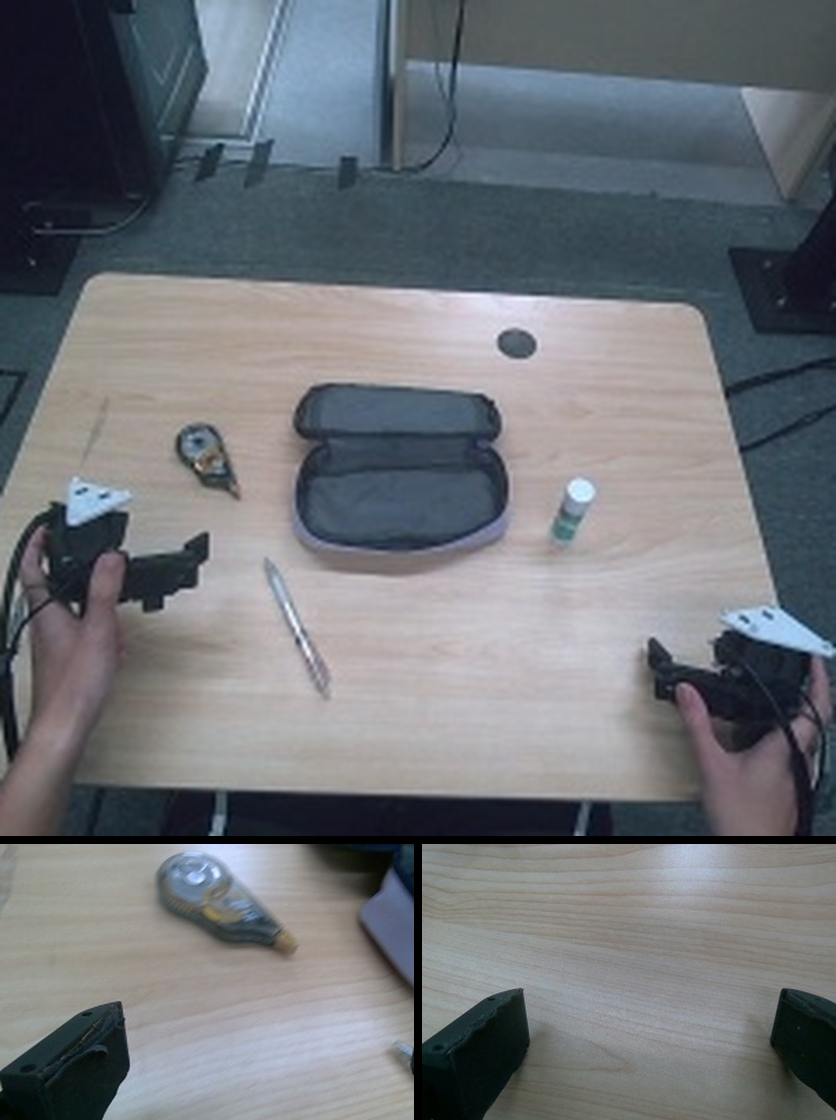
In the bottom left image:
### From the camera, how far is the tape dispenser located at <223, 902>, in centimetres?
18.4 centimetres

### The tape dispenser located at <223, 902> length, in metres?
0.100 metres

